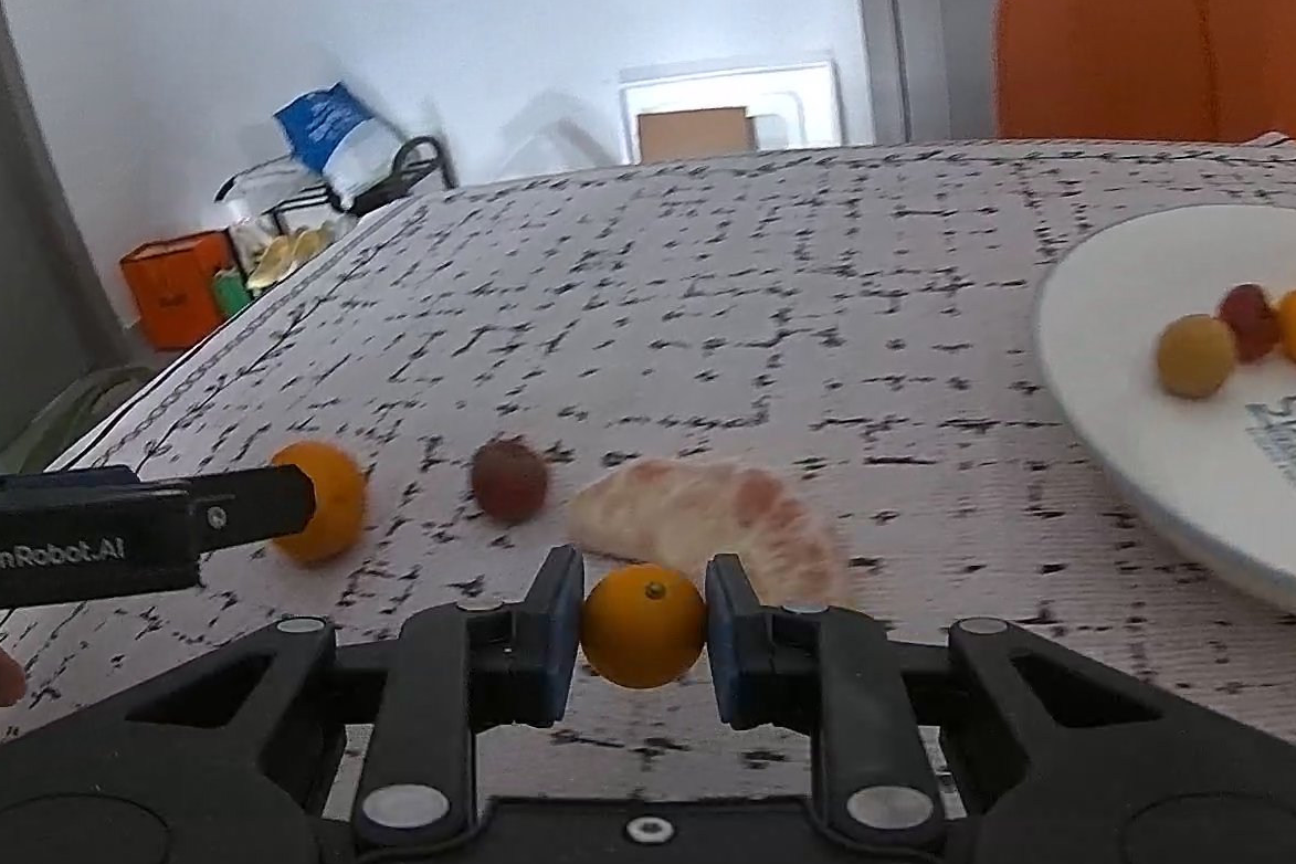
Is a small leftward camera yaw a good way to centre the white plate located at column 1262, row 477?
no
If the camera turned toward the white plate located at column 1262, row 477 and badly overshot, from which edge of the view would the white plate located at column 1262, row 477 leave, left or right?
left
